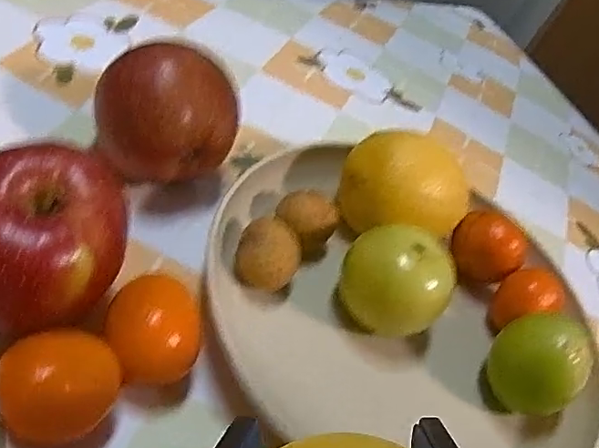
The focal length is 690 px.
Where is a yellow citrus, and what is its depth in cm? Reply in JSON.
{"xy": [400, 178], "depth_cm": 30.0}
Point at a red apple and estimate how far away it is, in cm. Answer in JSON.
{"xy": [40, 228], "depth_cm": 19.5}
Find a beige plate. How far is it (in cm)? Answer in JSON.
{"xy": [314, 375], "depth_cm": 26.9}
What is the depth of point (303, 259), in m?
0.30
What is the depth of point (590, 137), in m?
0.55
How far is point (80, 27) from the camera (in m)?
0.35
